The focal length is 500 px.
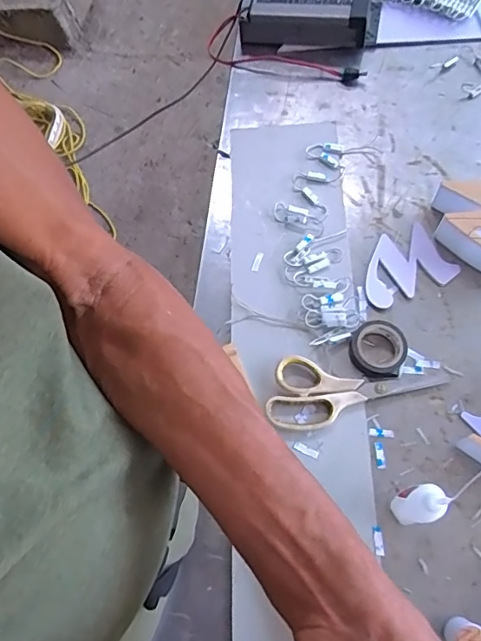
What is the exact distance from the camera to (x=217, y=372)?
0.305m

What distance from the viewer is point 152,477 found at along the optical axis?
319 mm

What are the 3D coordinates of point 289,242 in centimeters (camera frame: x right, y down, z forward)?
(5.9, -9.3, 60.2)

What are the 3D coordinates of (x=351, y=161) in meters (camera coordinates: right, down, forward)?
(0.141, -0.203, 0.642)

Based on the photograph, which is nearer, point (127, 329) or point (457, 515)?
point (127, 329)

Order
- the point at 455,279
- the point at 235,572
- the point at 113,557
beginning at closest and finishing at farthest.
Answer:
1. the point at 113,557
2. the point at 235,572
3. the point at 455,279

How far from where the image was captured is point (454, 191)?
0.578 meters

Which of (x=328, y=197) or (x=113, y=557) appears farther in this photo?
(x=328, y=197)

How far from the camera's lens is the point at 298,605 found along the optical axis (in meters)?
0.259

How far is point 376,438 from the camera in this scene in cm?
51.1

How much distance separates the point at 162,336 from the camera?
302 mm

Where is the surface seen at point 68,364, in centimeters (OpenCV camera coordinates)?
(-9.9, 2.5, 28.8)

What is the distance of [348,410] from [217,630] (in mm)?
238

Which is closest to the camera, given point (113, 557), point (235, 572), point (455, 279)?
point (113, 557)

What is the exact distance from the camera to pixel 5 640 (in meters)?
0.254

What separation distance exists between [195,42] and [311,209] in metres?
1.419

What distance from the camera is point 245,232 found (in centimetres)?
62.0

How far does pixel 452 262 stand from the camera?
577mm

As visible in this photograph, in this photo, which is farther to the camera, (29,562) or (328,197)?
(328,197)

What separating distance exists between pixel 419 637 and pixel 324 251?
419 mm

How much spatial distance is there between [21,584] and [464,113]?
706 mm

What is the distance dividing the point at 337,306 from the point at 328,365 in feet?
0.222

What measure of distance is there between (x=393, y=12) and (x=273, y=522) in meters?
0.758
